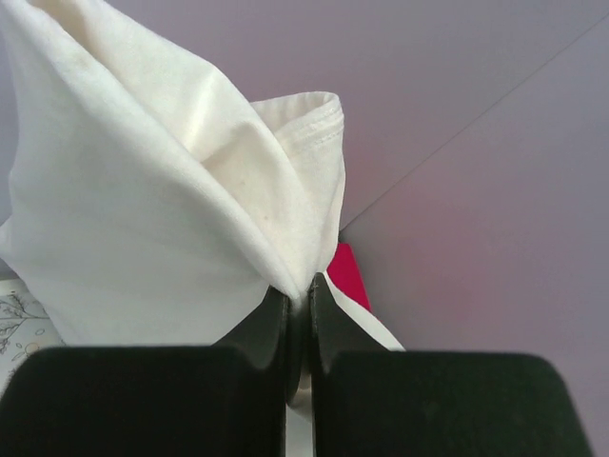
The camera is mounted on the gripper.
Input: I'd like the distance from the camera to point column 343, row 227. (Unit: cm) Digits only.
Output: 54.1
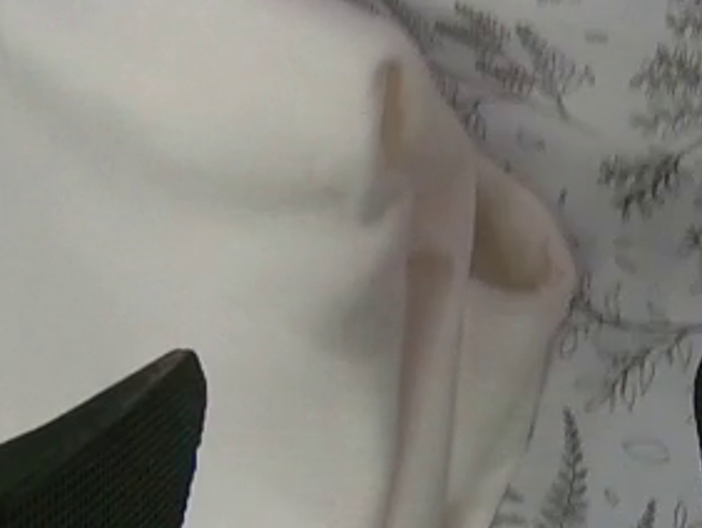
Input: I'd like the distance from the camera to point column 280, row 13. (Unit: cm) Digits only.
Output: 17.9
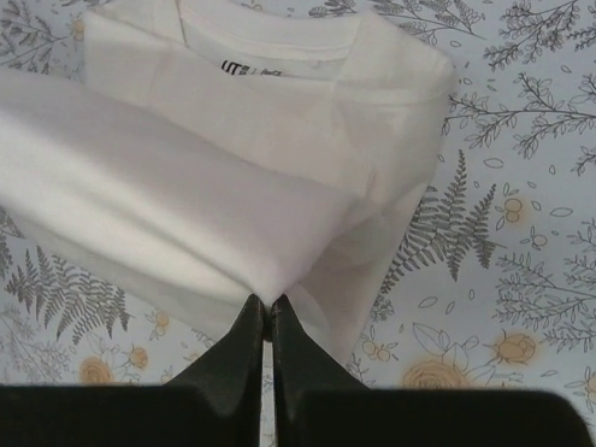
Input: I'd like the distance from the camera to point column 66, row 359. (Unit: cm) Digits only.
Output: 41.9
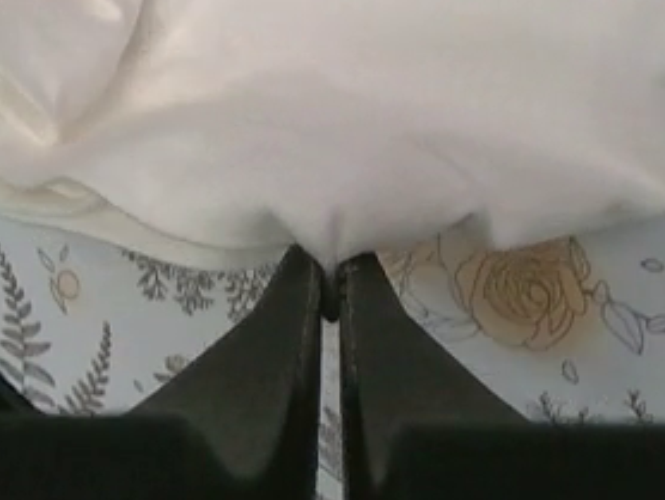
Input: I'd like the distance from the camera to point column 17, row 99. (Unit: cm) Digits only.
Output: 19.2
